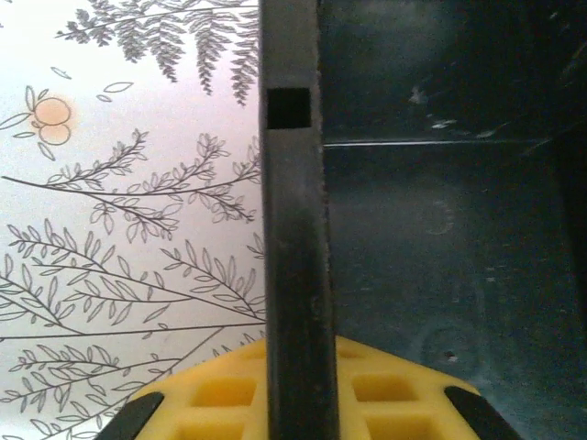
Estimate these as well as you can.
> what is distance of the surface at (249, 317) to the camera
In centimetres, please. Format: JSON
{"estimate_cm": 12.0}
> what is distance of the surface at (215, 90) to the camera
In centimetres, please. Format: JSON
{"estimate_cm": 13.1}
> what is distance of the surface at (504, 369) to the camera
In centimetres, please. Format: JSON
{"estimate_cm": 12.5}
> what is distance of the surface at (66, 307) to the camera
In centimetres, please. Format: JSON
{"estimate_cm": 10.7}
